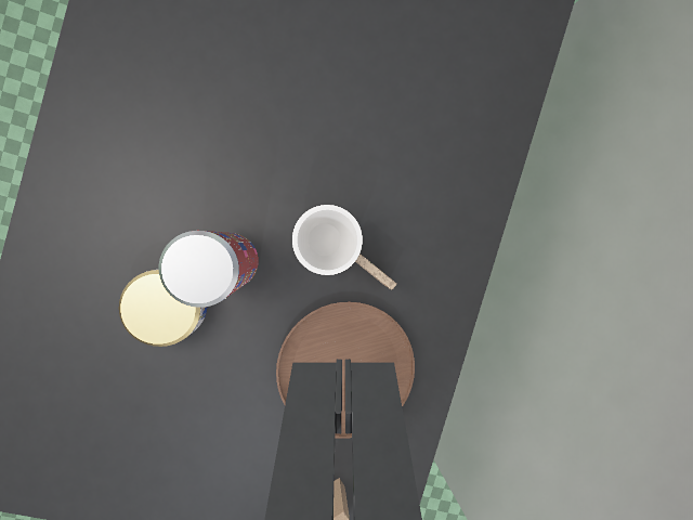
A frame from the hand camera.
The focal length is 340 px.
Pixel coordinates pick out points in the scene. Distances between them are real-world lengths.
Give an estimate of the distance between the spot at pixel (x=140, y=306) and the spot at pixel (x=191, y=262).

0.131 metres.

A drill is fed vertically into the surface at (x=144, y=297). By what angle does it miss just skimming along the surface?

90°.

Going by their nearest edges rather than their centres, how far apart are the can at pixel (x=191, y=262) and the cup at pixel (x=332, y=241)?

0.046 metres.

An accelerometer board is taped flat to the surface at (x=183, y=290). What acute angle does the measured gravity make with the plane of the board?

90°.

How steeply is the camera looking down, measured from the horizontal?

83°.

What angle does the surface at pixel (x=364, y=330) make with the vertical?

90°.

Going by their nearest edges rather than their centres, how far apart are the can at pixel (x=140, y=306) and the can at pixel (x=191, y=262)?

0.010 metres.

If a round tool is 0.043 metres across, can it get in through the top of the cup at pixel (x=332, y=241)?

Yes.

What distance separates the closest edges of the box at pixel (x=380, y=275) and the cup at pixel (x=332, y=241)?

0.005 metres.

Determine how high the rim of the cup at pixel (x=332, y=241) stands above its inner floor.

0.068 metres.

